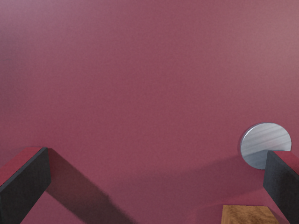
What distance separates the coin at [263, 142] from the camera? (in centimeters)
About 11.2 centimetres.
does the spot at [4, 96] sit further than 5 centimetres away from the lens
Yes or no?
yes
What is the distance between the camera and the spot at [296, 139]? (in centimeters)
Somewhere near 11.4 centimetres.
The coin at [263, 142] to the spot at [257, 22], how far? (in centimeters)
5.2 centimetres
